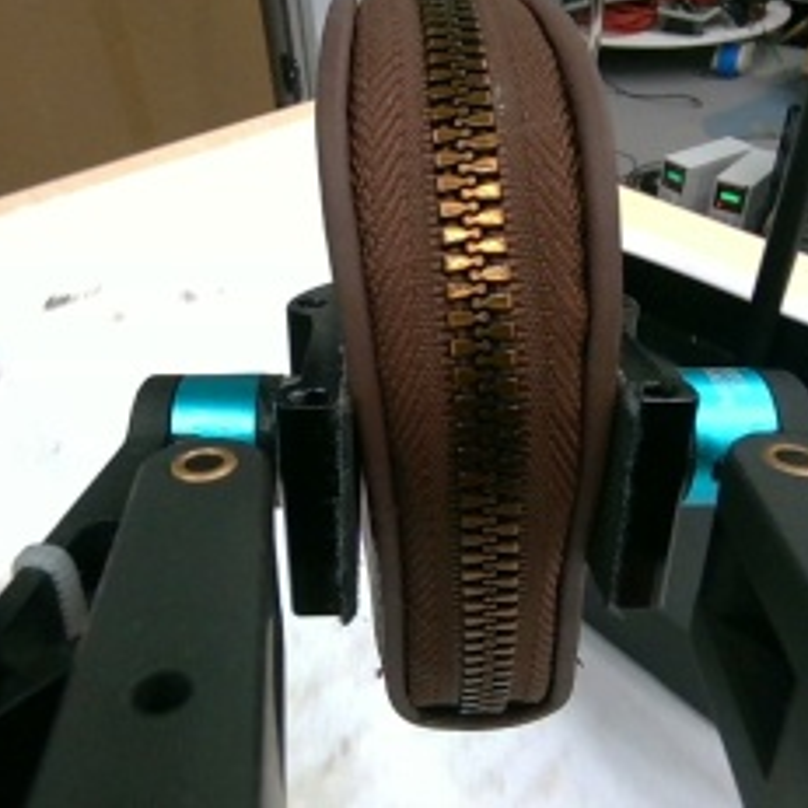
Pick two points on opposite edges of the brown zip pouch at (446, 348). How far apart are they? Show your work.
Real size ≈ 3.0 cm
Edges: (349, 358), (620, 331)
Apparent size = √((620 − 349)² + (358 − 331)²) = 272 px
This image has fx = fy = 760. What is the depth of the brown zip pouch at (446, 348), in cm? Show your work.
Distance from the camera = focal length × real size / apparent size = 760 × 3.0 / 272 = 8.4 cm
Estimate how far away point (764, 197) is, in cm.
153.4
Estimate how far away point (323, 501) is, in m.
0.086
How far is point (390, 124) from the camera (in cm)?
8.1
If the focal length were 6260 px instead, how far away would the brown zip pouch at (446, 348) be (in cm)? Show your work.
Distance from the camera = focal length × real size / apparent size = 6260 × 3.0 / 272 = 69.0 cm
